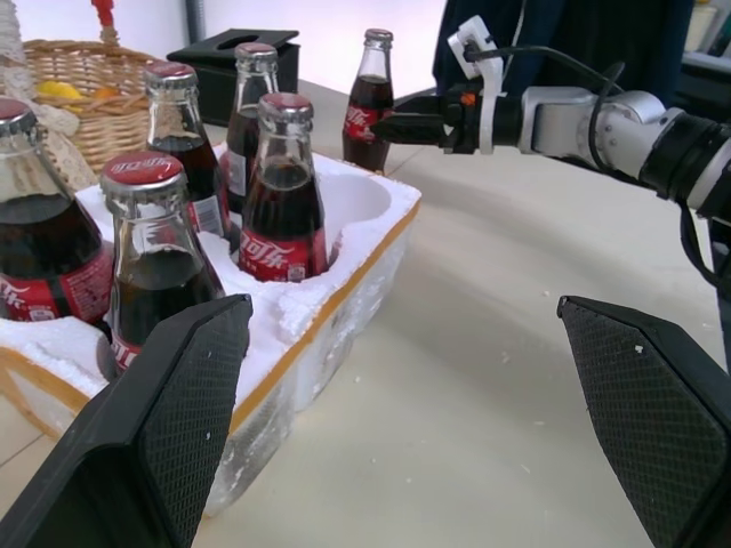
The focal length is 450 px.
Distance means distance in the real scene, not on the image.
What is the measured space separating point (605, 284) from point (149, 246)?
437 mm

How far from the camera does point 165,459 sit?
0.062 metres

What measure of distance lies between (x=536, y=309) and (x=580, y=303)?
0.338m

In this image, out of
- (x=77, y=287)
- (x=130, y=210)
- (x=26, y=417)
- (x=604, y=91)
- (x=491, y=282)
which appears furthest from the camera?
(x=491, y=282)

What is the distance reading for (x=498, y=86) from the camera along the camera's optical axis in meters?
0.395

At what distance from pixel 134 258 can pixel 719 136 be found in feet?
1.229

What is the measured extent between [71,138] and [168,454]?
446mm

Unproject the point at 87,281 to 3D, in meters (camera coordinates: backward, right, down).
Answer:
(-0.225, -0.137, 0.004)

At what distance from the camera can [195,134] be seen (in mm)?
275

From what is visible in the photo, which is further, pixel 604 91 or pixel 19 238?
pixel 604 91

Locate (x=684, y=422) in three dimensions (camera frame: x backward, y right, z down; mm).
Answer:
(-64, 46, 22)

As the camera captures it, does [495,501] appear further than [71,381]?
Yes

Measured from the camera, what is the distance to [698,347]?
0.072 m

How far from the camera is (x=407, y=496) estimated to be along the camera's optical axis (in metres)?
0.269

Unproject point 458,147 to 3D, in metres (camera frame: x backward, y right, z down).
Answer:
(-0.421, 0.089, -0.117)

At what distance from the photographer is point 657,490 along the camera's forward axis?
0.069m

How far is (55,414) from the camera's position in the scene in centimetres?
23.2

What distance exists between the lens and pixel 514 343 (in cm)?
37.7

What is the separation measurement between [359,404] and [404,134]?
0.267 meters

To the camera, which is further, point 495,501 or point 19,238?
point 495,501

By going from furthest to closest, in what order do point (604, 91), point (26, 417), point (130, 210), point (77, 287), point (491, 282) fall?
point (491, 282) → point (604, 91) → point (26, 417) → point (77, 287) → point (130, 210)

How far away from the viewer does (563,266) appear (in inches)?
18.73

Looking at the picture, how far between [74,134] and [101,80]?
0.173 meters
